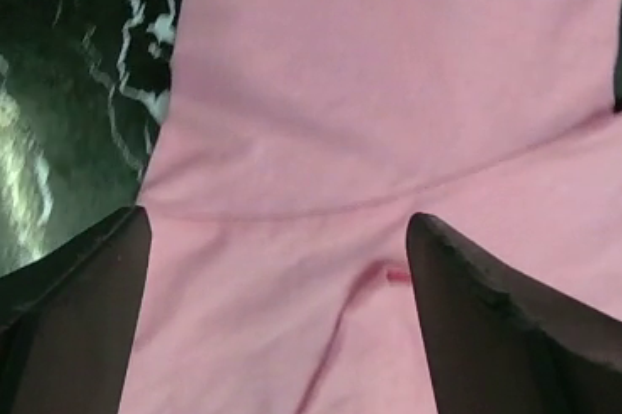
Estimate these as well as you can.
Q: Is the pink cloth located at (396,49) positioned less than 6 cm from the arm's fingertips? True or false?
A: false
